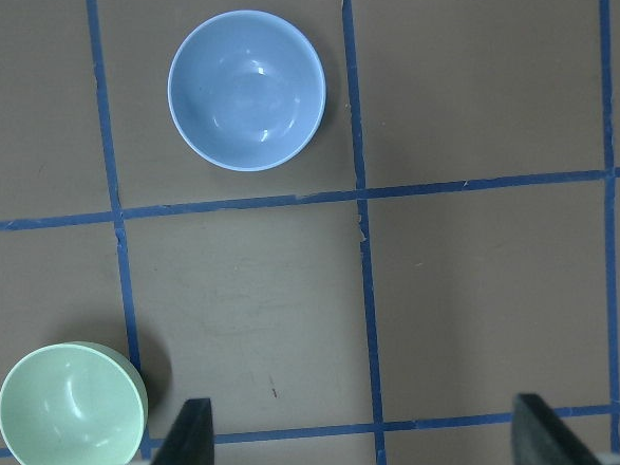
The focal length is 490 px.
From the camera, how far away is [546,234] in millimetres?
476

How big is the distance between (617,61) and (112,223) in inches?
20.23

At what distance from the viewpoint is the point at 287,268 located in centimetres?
48.9

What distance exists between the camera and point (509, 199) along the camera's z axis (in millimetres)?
474

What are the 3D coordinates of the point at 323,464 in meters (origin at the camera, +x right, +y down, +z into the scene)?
(0.014, 0.240, 0.508)

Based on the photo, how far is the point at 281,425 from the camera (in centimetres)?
50.6

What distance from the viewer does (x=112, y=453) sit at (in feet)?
1.594

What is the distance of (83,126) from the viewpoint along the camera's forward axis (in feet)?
1.586

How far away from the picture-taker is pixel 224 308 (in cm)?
49.6

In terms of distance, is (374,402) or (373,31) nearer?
(373,31)

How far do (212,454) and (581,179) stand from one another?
451 millimetres

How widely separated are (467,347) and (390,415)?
10.6cm

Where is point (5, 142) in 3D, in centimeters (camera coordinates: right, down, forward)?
(-29.9, -8.9, 48.8)

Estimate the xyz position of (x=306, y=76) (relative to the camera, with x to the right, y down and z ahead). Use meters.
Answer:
(-0.003, -0.139, 0.437)

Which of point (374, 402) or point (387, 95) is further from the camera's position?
point (374, 402)

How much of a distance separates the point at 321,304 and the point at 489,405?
0.200 metres

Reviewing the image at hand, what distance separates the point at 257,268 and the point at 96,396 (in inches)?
8.26

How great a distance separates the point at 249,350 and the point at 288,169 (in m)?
0.187

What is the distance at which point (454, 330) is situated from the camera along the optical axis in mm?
489

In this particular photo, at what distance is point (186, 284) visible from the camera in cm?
49.5
